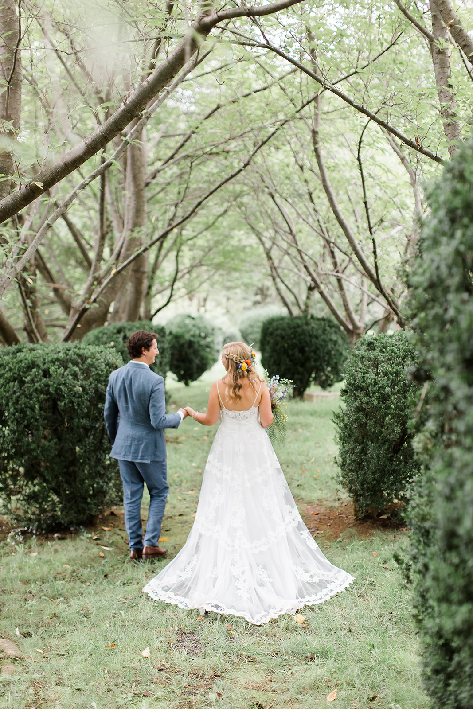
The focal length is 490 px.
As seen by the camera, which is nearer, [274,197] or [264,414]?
[264,414]

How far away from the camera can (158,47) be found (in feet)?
12.0

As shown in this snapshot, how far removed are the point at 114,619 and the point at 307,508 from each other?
105 inches

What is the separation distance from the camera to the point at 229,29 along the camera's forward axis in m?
4.01

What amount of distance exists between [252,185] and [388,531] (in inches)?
261

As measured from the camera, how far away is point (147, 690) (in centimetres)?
279

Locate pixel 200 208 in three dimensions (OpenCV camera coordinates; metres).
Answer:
(-0.72, -2.92, 9.74)

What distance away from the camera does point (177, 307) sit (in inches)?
989

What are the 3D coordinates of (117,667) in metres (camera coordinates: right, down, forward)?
(-0.72, 1.90, 2.96)

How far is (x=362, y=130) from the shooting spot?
4.98 metres

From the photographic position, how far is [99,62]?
3961 millimetres

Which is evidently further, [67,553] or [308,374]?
[308,374]

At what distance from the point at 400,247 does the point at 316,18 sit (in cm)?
426

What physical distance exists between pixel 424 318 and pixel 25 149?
287 centimetres

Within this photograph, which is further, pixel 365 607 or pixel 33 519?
pixel 33 519

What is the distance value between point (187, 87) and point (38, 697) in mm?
7065

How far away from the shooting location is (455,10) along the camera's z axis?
4.23 meters

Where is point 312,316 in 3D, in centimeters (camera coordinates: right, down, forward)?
(181, -90, 1156)

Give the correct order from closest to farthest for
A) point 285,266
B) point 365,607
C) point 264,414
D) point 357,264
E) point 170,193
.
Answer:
point 365,607, point 264,414, point 357,264, point 170,193, point 285,266

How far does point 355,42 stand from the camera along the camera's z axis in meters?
4.91

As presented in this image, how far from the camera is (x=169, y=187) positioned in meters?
9.48

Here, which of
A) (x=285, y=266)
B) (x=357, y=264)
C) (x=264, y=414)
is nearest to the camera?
(x=264, y=414)

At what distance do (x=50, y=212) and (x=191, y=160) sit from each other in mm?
2419
